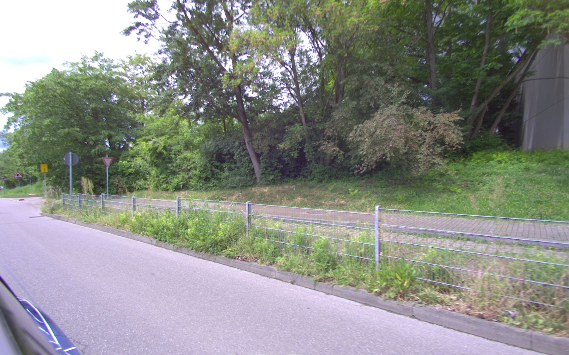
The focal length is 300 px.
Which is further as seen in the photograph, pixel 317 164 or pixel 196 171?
pixel 196 171

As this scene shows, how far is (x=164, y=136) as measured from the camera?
857 inches

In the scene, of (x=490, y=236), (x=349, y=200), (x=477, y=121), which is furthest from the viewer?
(x=477, y=121)

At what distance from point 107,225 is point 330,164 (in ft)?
35.0

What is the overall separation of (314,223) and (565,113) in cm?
1528

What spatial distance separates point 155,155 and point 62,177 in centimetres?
1082

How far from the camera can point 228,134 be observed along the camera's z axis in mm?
22751

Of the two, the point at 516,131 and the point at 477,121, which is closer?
the point at 477,121

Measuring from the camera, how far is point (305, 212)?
10894mm

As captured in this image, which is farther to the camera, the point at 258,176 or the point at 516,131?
the point at 516,131

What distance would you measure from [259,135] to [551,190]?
1194 cm

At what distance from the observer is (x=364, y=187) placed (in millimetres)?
12902

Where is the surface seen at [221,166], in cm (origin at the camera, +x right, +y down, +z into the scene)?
(-377, -62, 1892)

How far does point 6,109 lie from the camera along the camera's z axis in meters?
23.4

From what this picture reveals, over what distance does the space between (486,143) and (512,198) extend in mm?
7310

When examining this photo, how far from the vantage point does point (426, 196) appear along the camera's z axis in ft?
34.5

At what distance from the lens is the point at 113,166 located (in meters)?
24.5

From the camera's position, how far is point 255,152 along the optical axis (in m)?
16.7

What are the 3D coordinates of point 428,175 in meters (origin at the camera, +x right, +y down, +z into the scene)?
(6.12, -0.02, 12.21)

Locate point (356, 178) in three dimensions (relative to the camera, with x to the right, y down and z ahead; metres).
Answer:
(3.78, 0.10, 14.53)

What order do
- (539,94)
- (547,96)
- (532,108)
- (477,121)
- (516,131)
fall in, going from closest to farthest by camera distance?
(477,121) → (547,96) → (539,94) → (532,108) → (516,131)

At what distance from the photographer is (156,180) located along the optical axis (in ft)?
71.3

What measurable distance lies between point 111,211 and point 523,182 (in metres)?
14.2
